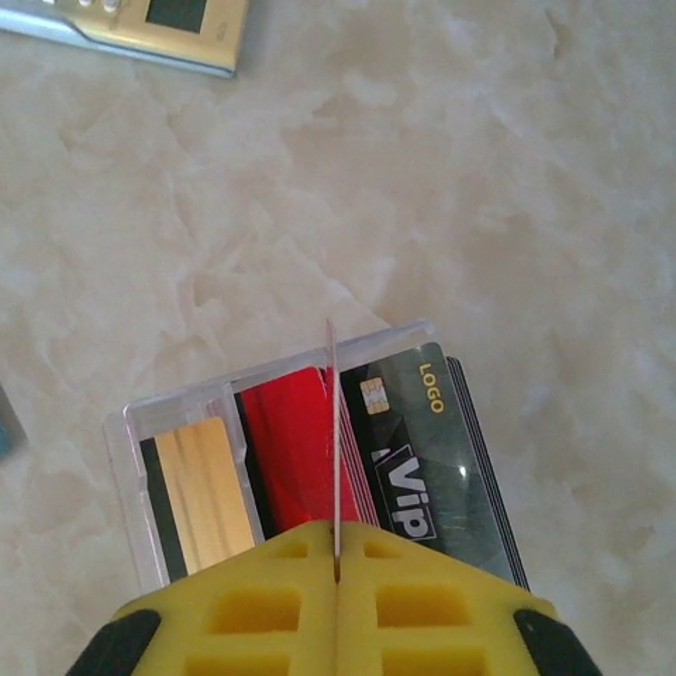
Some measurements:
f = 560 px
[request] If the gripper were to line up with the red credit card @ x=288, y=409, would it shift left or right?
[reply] Left
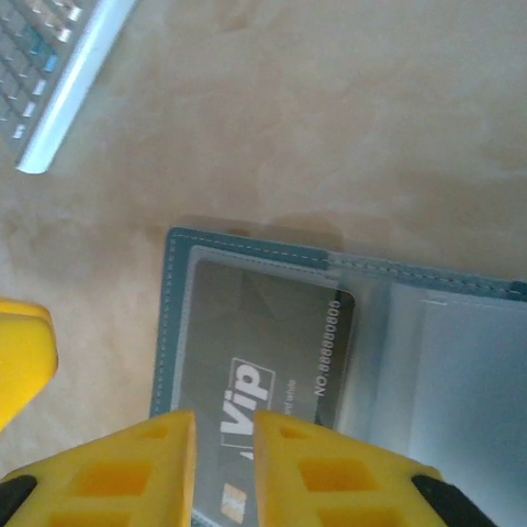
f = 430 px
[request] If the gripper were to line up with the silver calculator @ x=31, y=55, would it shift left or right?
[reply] Left
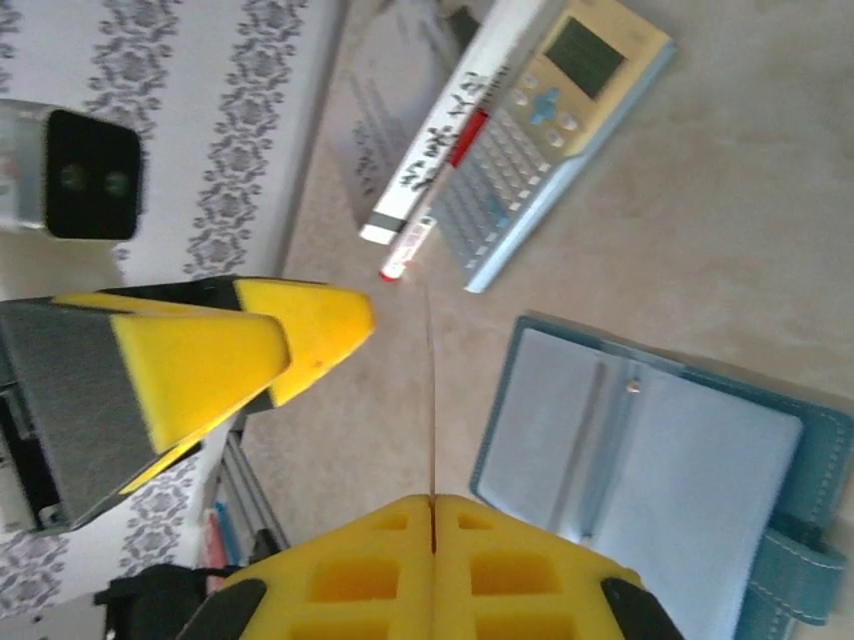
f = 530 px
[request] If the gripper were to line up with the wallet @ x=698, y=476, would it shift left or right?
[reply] Right
